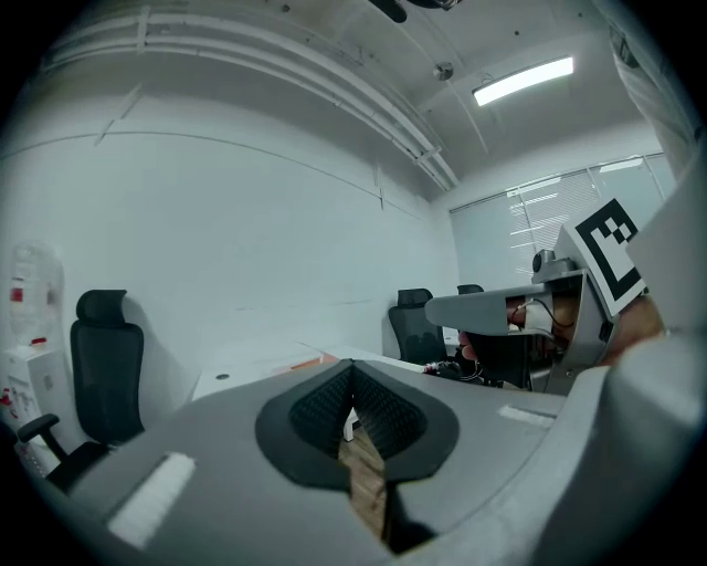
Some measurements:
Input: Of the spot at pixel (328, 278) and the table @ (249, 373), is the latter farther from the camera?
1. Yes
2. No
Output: 2
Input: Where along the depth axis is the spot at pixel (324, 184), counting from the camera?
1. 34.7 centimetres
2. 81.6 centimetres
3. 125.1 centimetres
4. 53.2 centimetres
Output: 3
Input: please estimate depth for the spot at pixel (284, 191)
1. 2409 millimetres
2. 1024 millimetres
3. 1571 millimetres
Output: 2
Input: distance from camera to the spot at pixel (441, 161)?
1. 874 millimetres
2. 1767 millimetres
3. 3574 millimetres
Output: 2
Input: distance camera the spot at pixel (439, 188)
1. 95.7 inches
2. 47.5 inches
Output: 1
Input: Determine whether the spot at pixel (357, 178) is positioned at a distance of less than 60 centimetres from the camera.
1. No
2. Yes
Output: 1
